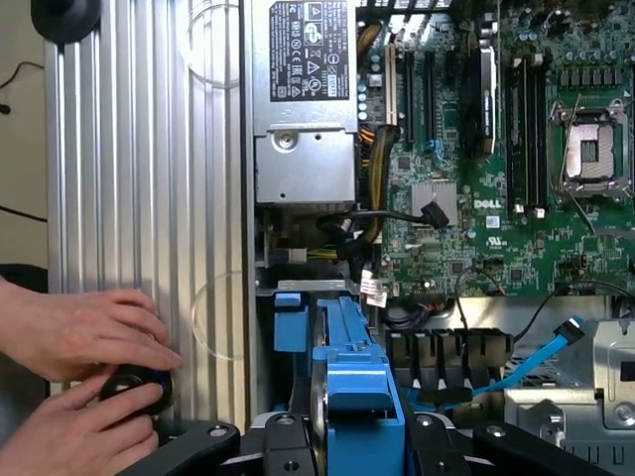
- how far is it the blue carrier at (352, 397) to the black knob at (134, 382)
- 347 millimetres.
- Camera distance of the blue carrier at (352, 397)?
- 98 millimetres.
- what depth is the black knob at (134, 382) at
- 375 millimetres.
- Report the depth value at the surface at (465, 95).
- 367 millimetres.
- Quick one: depth of the surface at (384, 143)?
- 313 millimetres.
